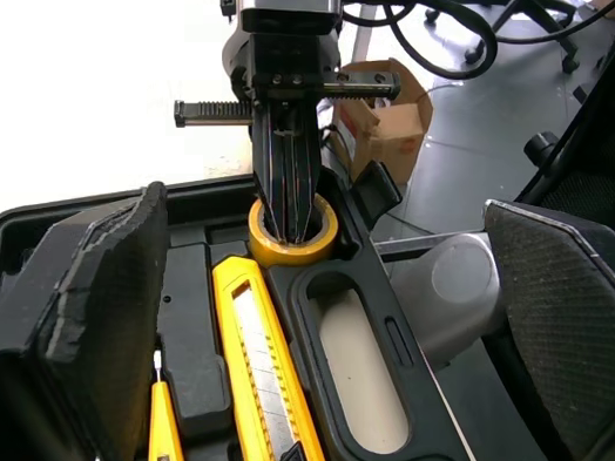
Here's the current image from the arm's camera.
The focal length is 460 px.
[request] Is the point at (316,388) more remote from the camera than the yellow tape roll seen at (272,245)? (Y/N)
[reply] N.
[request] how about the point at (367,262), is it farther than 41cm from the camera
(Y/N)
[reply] N.
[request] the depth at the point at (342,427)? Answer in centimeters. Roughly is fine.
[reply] 19cm.
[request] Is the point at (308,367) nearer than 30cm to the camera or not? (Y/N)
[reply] Y.
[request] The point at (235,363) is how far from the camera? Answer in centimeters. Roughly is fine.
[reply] 21cm.
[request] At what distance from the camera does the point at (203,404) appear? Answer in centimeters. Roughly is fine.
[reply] 19cm.
